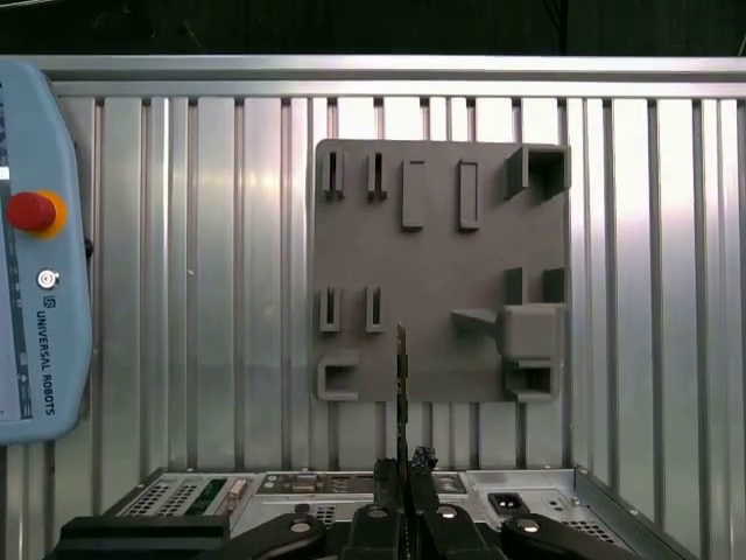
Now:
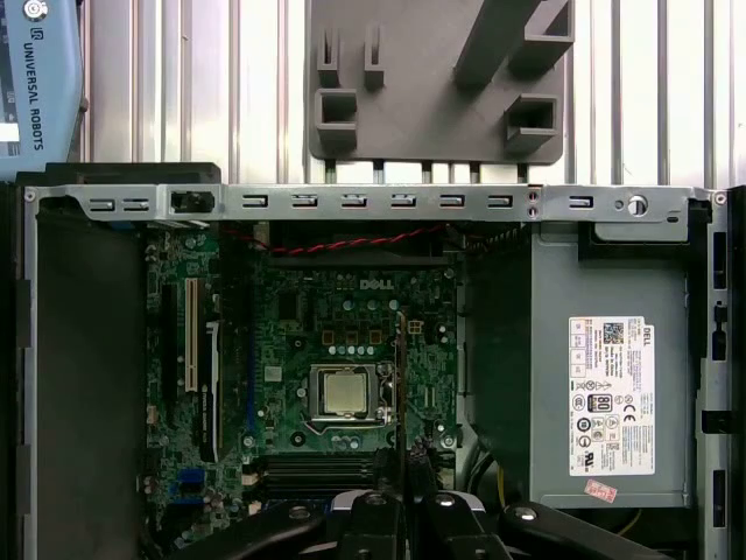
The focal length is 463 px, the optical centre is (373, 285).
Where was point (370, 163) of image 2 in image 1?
[372, 404]
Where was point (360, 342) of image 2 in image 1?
out of view
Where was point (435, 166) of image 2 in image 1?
[435, 406]
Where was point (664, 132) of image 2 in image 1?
[660, 369]
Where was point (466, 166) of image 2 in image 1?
[466, 405]
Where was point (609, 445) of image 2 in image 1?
out of view
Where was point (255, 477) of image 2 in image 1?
out of view
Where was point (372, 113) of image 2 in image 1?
[373, 358]
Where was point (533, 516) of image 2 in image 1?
on the gripper
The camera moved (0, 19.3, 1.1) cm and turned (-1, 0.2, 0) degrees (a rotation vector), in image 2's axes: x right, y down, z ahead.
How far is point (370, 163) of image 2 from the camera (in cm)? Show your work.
In image 1: (372, 404)
Lens distortion: small
Corrected for the turn = (372, 404) rotated by (1, -0.2, 0) degrees = (370, 395)
Disparity in y = 395 − 163 = 232 px
Pixels from centre = 395 − 285 = 110 px
Depth = (focal length × move down − pixels from centre × move ahead) ÷ disparity = (463 × 19.3 − 110 × 1.1) ÷ 232 = (8935.9 − 121) ÷ 232 = 8814.9 ÷ 232 = 38.0 cm
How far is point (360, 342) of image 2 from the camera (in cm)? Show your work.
In image 1: out of view, so can't triangulate
Depth by eye ≈ 36.0 cm
